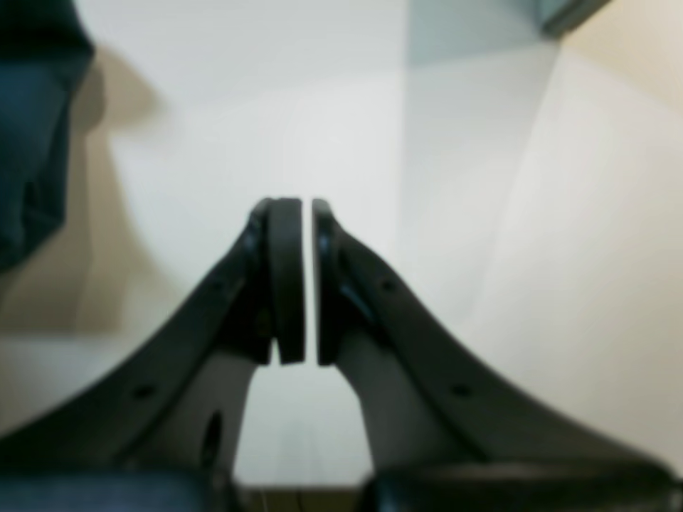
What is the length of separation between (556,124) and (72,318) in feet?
1.227

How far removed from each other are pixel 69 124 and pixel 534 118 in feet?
1.089

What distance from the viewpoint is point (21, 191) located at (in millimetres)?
164

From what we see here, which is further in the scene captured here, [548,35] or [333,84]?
[548,35]

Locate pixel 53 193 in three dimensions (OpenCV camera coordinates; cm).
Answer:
(-14.4, -3.1, 18.2)

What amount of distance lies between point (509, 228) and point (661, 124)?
0.773 feet

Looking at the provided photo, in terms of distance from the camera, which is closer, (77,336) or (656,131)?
(77,336)

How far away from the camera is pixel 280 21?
0.257m

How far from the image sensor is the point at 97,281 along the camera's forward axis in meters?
0.183

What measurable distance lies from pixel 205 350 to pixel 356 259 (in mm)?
41

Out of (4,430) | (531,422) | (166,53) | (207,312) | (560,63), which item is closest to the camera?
(531,422)

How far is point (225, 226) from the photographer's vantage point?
21.4cm

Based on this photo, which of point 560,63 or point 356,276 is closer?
point 356,276

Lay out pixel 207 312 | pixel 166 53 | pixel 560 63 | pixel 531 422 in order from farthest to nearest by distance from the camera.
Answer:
pixel 560 63
pixel 166 53
pixel 207 312
pixel 531 422

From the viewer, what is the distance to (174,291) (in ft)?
0.640

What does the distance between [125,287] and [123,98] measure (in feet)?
0.350

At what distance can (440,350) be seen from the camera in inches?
2.66

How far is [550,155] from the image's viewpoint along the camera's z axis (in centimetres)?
32.9

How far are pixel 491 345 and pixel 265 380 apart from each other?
5.95 inches

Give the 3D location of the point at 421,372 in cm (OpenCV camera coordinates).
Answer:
(1.2, 1.8, 6.2)

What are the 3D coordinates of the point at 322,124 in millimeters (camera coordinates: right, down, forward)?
(-13, -85, 252)

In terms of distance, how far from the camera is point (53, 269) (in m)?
0.176

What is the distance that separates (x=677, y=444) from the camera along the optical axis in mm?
315
